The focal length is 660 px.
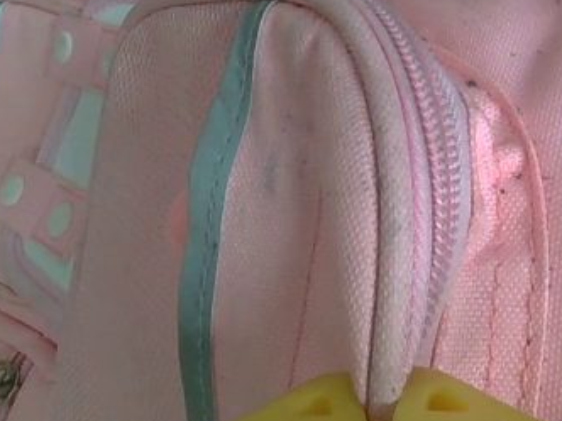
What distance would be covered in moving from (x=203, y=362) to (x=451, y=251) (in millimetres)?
50

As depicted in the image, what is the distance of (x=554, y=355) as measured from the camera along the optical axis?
9.7 centimetres

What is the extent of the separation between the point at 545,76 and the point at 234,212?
0.186 feet

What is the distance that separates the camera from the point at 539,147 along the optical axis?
0.101 m

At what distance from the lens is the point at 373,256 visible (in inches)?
3.44

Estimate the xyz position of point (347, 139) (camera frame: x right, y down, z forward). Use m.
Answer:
(0.010, -0.010, 0.092)

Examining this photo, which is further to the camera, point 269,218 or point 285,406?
point 269,218

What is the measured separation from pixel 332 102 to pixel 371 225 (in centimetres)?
2.0

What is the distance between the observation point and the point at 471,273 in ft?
0.323

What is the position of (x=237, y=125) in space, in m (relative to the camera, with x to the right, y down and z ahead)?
(-0.007, -0.014, 0.112)

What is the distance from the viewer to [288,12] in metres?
0.107

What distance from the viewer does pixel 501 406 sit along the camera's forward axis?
3.08 inches

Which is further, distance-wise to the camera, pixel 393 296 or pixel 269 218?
pixel 269 218

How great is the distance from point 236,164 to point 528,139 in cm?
4.8

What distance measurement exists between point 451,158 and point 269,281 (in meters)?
0.037

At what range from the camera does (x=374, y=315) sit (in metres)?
0.086

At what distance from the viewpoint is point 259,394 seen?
0.113 meters

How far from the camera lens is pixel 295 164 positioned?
10.6cm

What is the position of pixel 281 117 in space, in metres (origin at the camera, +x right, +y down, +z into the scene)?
(0.000, -0.015, 0.107)
